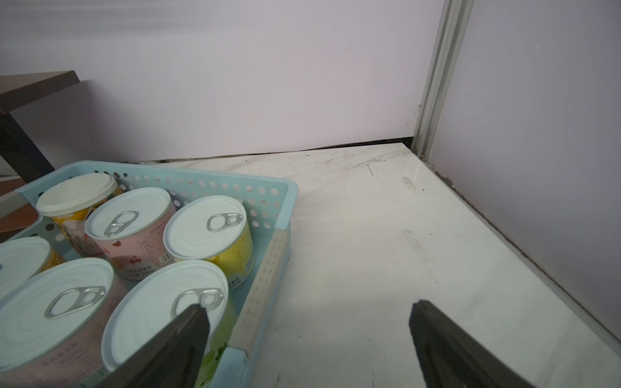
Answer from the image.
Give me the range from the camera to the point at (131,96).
38.7 centimeters
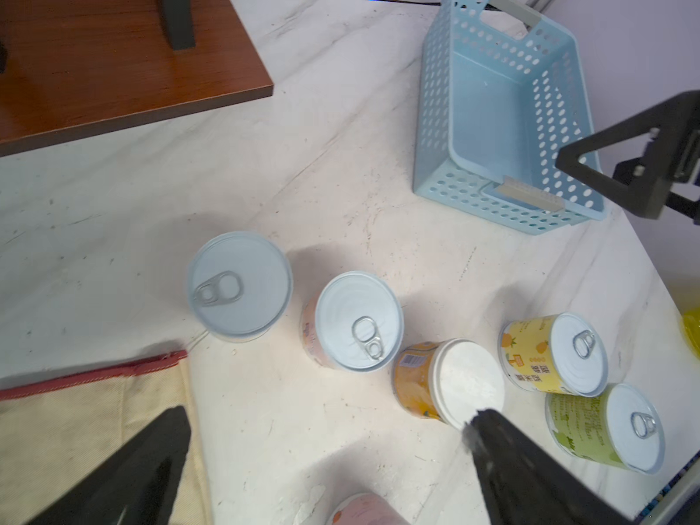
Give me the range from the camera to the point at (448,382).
23.4 centimeters
